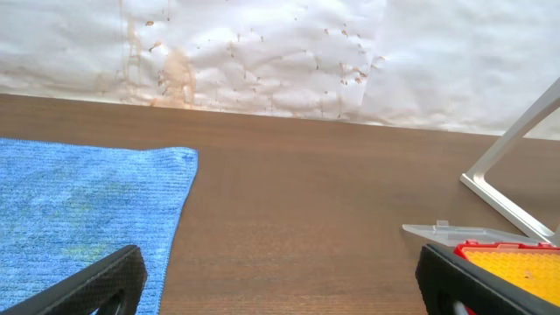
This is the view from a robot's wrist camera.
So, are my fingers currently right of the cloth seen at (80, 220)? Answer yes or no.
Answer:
Yes
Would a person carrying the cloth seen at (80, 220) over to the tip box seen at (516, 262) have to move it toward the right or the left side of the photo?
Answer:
Right
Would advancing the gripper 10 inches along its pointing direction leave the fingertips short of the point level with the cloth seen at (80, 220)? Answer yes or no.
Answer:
No
